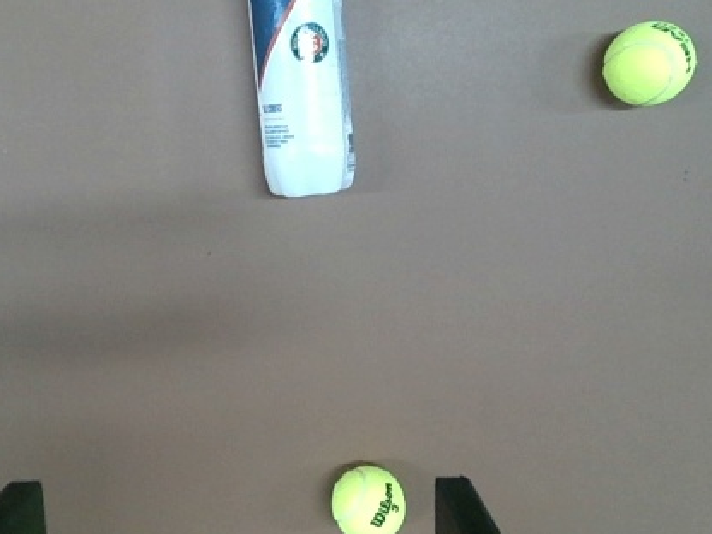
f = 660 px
Comparing point (62, 137) and point (403, 404), the more distant object is point (403, 404).
The distance from point (225, 53) to point (62, 137) is 15.9 centimetres.
Along the camera's viewing axis, point (683, 355) is 66.1 centimetres out.
In camera coordinates, point (406, 170) has a depth of 58.9 centimetres.
distance from point (403, 404) to point (683, 355) is roughly 26.9 centimetres
Point (225, 53) has a depth from the camera of 54.8 centimetres.
The camera's distance to point (336, 370) comes out to 62.5 centimetres.
